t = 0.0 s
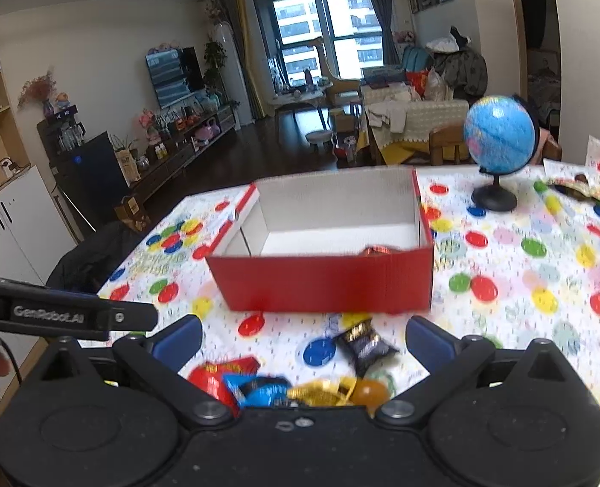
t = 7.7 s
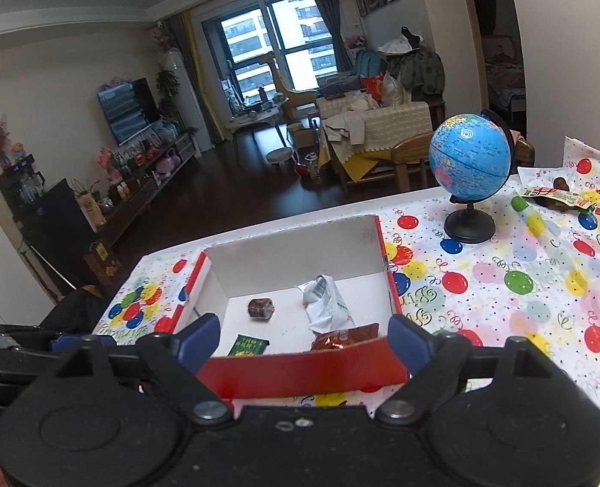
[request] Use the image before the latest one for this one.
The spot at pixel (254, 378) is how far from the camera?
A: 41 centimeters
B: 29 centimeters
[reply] B
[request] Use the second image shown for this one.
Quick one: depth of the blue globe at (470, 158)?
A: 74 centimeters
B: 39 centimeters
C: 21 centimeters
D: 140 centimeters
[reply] B
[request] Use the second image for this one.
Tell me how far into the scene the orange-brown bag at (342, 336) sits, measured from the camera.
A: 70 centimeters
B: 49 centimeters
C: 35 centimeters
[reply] C
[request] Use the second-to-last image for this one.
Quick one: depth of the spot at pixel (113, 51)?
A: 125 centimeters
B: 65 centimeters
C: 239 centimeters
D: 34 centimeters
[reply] C
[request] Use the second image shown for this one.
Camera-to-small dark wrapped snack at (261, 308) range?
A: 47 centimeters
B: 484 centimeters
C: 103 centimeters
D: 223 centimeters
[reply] A
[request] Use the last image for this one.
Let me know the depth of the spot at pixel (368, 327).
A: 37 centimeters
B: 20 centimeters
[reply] A
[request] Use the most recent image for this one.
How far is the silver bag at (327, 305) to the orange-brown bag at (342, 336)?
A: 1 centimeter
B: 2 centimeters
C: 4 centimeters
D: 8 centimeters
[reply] D
